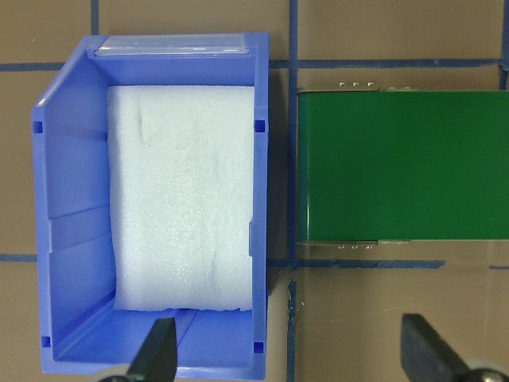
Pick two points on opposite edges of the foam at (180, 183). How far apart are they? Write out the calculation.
True size ≈ 25.2 cm
Edges: (180, 86), (180, 307)
Size in the image = 307 - 86 = 221 px
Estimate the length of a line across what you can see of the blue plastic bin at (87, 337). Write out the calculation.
True size ≈ 20.1 cm
Edges: (36, 204), (266, 206)
Size in the image = sqrt((266 - 36)^2 + (206 - 204)^2) = 230 px
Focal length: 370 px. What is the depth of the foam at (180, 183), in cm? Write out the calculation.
Distance = focal length * true size / size in the image = 370 * 25.2 / 221 = 42.2 cm
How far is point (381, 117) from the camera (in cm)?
36.6
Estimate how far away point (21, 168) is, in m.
0.457
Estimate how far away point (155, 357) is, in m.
0.118
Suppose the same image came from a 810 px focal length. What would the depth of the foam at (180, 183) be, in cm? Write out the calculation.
Distance = focal length * true size / size in the image = 810 * 25.2 / 221 = 92.4 cm
